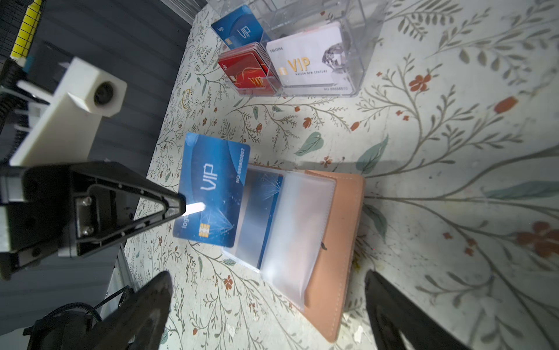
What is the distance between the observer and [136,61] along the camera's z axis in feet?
1.889

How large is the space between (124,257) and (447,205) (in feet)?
2.372

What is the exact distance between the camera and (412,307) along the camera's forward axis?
2.77 inches

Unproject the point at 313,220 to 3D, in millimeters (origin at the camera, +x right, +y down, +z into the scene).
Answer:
(34, 36, 151)

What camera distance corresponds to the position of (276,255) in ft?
0.543

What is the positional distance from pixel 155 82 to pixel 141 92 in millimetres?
54

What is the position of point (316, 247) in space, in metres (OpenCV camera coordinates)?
(0.035, 0.053, 0.145)

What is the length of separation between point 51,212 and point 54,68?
9.5 cm

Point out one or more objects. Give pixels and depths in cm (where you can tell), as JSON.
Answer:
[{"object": "blue VIP credit card", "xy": [212, 187], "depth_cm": 16.5}, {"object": "clear acrylic box", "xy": [357, 60]}]

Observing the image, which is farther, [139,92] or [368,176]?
[139,92]

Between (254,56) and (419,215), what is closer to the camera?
(419,215)

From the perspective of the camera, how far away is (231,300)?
0.749 feet

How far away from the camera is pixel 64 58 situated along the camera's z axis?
0.457 feet

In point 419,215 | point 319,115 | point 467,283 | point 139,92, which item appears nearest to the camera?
point 467,283

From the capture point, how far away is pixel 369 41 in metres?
0.181

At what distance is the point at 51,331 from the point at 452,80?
57.3cm

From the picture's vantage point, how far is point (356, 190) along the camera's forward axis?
0.438ft

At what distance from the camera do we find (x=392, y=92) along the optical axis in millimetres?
157
